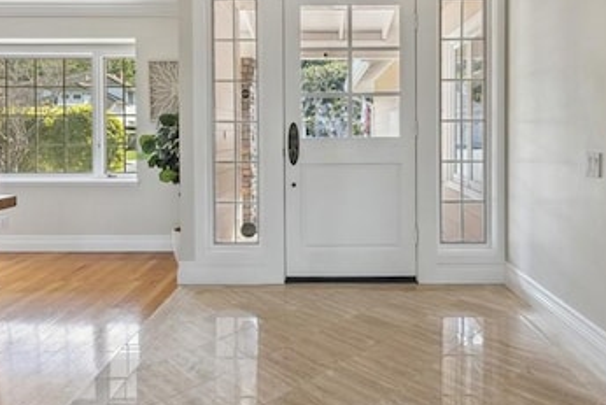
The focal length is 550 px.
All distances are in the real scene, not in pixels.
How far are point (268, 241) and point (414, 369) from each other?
1693 millimetres

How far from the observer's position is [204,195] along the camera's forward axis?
13.2ft

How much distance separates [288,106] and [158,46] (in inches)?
74.4

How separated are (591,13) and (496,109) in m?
1.35

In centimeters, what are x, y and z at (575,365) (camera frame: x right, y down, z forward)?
(129, 76, 262)

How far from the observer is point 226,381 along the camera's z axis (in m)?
2.54

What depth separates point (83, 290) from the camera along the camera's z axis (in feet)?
13.6

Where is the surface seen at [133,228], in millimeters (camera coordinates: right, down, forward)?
(-1606, 229, 5367)

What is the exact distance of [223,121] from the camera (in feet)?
13.1

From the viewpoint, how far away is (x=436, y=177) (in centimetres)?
394

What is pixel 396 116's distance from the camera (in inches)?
154

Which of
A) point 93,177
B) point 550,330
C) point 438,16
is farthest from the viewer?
point 93,177

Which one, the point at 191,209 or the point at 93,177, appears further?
the point at 93,177

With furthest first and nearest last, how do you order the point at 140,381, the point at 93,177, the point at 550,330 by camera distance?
the point at 93,177 > the point at 550,330 > the point at 140,381

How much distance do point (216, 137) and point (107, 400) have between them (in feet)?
6.78

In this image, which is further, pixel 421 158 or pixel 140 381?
pixel 421 158

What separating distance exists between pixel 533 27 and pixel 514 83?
49 cm

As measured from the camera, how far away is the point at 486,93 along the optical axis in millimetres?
3852

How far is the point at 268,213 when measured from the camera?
4.03m

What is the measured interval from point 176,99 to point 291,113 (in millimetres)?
1680

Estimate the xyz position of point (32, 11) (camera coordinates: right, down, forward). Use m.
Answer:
(-2.52, -1.80, 5.06)

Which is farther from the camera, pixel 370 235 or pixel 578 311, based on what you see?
pixel 370 235

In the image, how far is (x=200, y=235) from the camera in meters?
4.05
